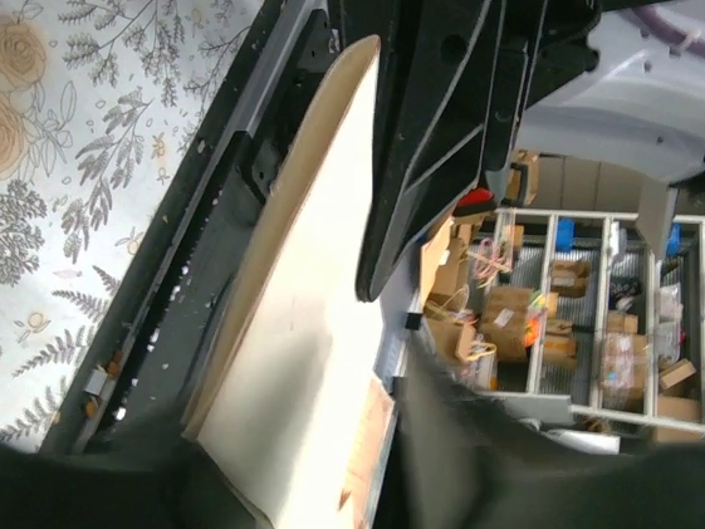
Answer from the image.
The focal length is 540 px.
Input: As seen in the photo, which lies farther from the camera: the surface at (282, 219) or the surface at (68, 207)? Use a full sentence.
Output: Seen from the camera, of the surface at (282, 219) and the surface at (68, 207) the further one is the surface at (68, 207).
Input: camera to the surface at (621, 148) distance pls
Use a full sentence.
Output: The z-distance from the camera to the surface at (621, 148) is 413 millimetres.
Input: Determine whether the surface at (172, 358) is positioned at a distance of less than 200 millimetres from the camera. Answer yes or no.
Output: no
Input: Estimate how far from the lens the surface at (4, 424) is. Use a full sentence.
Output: In this image, the depth of the surface at (4, 424) is roughly 250 millimetres.
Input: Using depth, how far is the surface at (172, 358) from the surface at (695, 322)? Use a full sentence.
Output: In the real scene, the surface at (172, 358) and the surface at (695, 322) are separated by 4057 millimetres, point to point.
